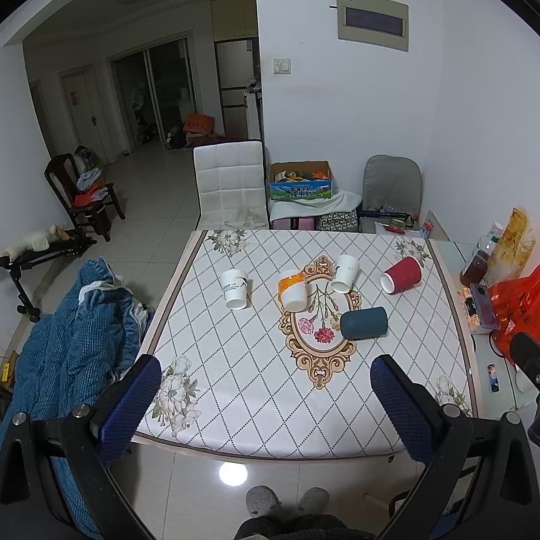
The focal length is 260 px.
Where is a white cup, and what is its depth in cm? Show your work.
Position in the image: (345, 268)
Opposite edges: (340, 293), (351, 256)
Size in pixels = √((351 - 340)² + (293 - 256)²) = 39 px
Actual size ≈ 10.9 cm
Depth = focal length · actual size / size in pixels = 260 · 10.9 / 39 = 72.7 cm
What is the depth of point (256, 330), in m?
0.631
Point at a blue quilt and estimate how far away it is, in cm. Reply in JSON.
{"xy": [70, 344], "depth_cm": 87.4}
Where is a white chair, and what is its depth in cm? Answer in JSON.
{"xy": [231, 189], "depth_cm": 142.8}
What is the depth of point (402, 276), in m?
0.641
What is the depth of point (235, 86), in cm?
306.2
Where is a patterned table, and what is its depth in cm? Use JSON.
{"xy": [246, 373], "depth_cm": 55.5}
